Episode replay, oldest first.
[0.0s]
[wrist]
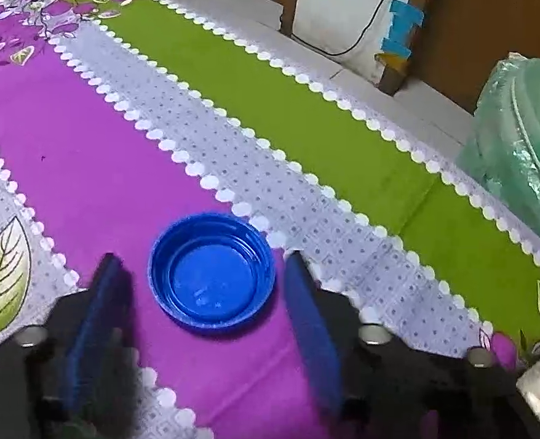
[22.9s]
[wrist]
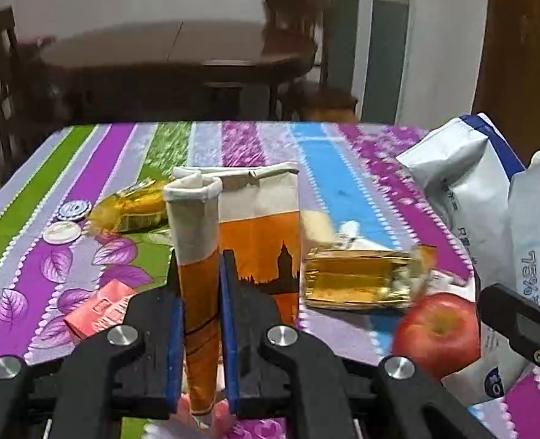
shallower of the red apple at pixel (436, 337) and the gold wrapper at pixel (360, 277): red apple
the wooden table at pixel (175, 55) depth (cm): 106.5
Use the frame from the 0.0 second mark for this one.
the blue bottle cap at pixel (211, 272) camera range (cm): 12.1
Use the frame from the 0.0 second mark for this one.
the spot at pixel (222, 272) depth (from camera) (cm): 12.1
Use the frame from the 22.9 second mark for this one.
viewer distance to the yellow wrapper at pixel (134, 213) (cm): 36.0
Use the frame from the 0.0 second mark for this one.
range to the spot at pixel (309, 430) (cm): 10.0
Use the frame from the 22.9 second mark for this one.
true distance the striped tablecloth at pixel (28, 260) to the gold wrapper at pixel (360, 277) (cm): 30.7
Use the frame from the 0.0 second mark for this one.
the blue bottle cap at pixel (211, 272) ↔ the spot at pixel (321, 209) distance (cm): 4.7
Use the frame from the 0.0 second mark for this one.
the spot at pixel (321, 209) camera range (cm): 13.8
